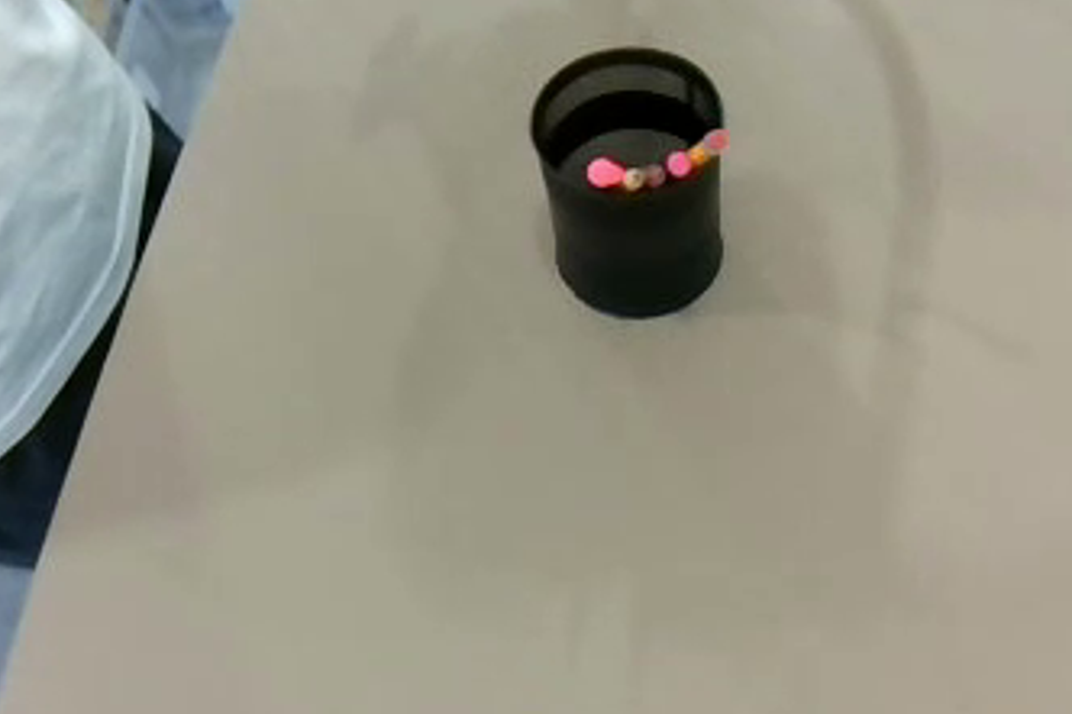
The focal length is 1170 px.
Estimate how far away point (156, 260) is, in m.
0.632
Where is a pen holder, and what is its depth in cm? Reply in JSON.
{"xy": [637, 253], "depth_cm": 50.3}
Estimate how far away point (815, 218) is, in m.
0.546
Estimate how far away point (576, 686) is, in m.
0.486
